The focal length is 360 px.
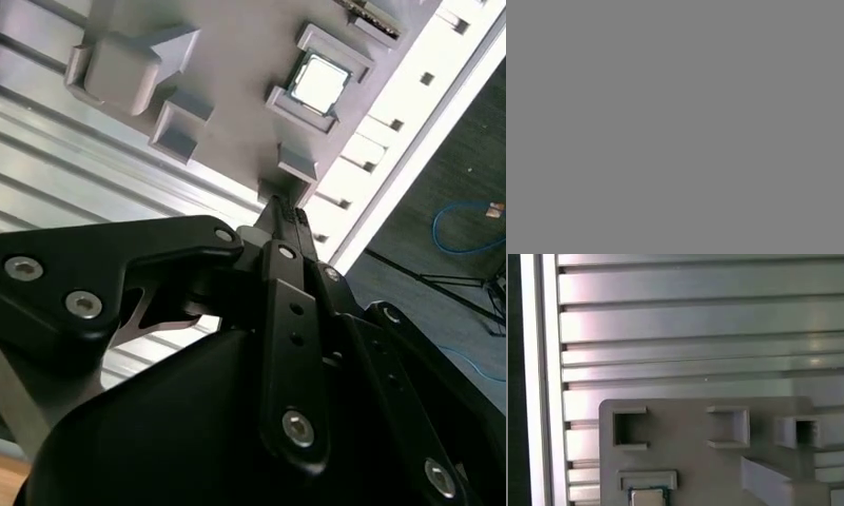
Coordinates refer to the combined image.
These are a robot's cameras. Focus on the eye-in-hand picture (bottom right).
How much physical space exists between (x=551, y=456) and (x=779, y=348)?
260mm

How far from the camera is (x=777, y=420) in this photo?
1.186 ft

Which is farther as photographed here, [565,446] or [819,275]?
[819,275]

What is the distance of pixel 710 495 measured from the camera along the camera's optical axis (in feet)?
1.171

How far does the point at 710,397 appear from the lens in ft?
1.220

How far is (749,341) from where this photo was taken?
0.381 metres

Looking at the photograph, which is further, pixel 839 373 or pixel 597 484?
pixel 839 373

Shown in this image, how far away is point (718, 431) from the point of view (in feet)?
1.192

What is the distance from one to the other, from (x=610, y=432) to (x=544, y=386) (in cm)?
10.1

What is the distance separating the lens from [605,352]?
1.212 feet

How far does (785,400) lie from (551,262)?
279mm

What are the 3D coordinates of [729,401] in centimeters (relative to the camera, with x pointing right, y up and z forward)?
(5.4, -2.2, 36.9)

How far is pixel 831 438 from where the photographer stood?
37.8 centimetres

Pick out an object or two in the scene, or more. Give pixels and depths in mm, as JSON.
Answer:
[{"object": "grey moulded tray", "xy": [685, 451], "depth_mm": 359}, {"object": "cpu", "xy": [644, 505], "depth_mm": 338}]

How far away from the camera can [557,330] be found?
367mm

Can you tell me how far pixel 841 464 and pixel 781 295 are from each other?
0.620ft

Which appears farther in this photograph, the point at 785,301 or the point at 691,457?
the point at 785,301

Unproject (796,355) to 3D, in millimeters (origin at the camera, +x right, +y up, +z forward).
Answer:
(127, 25, 383)
